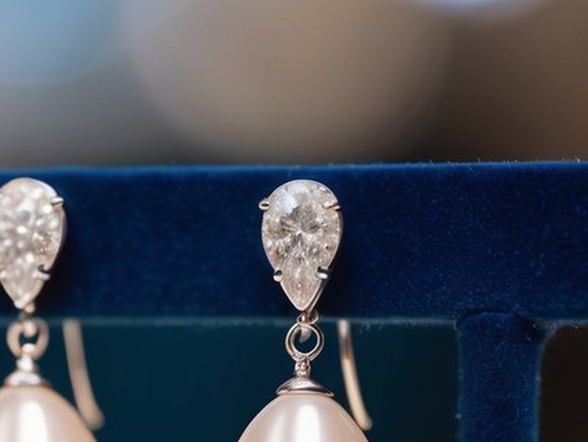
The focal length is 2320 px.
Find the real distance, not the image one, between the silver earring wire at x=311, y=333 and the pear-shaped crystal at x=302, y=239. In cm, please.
0.5 cm
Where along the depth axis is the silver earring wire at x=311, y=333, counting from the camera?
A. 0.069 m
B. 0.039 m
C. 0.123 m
C
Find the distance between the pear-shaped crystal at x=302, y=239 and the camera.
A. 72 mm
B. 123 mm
B
